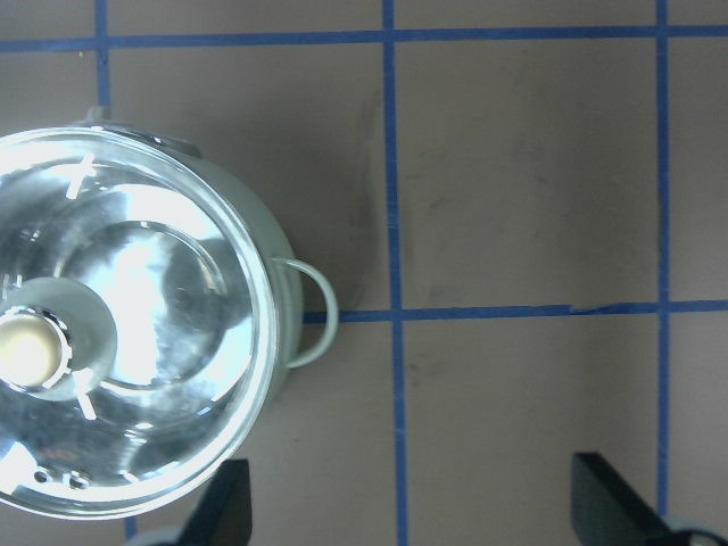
the camera and point (209, 290) more than 30 cm apart? Return a boolean.
true
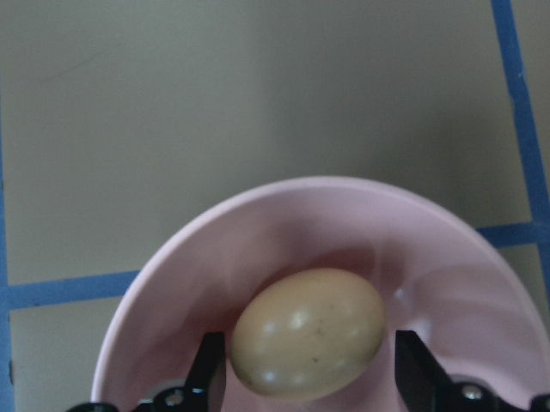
the camera and point (290, 155) more than 7.5 cm apart? Return a boolean.
true
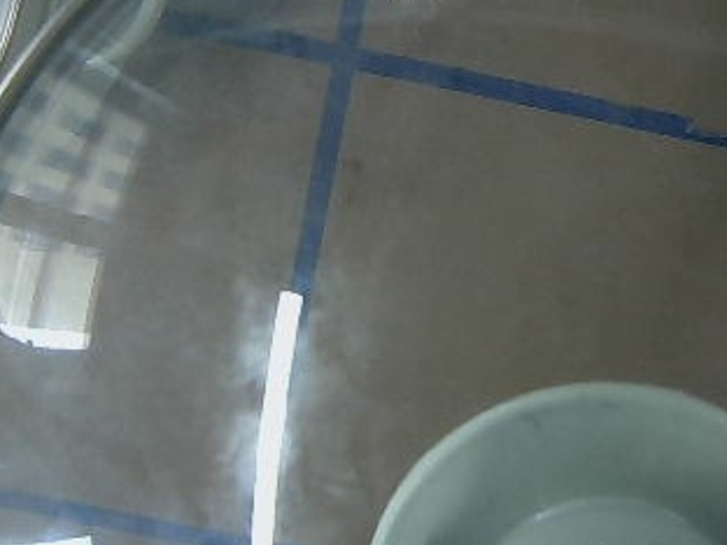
the camera and point (455, 480) more than 9 cm apart? Return a boolean.
true
